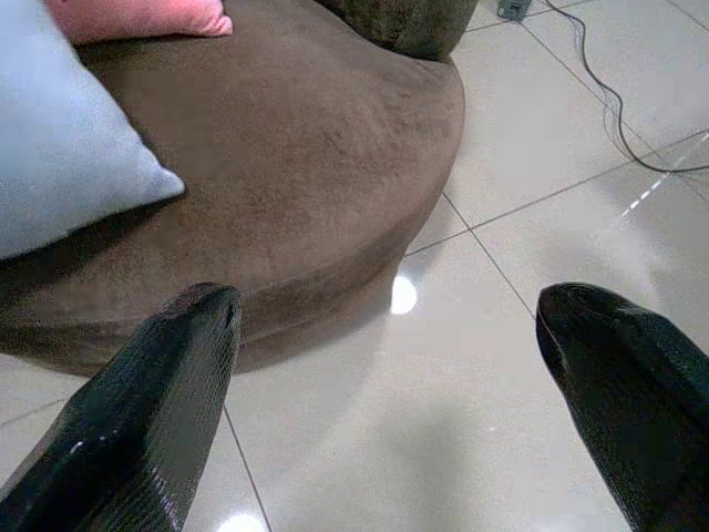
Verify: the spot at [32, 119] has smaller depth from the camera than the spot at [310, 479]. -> Yes
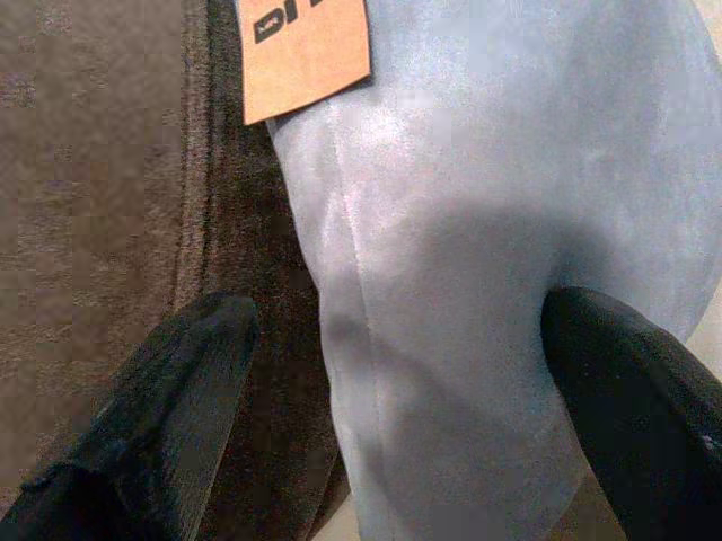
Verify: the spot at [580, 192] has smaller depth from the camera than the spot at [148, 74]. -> Yes
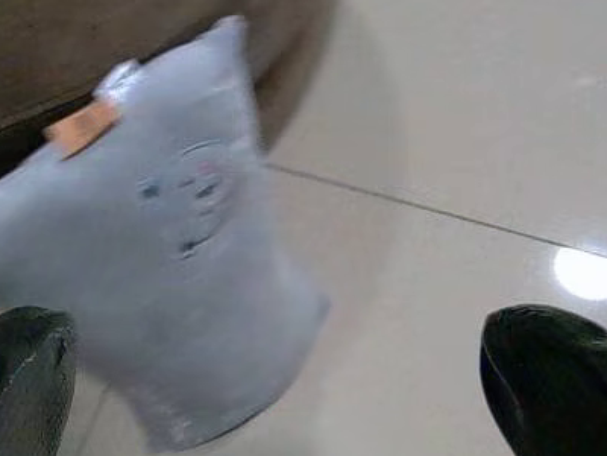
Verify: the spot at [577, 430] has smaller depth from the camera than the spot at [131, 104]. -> Yes
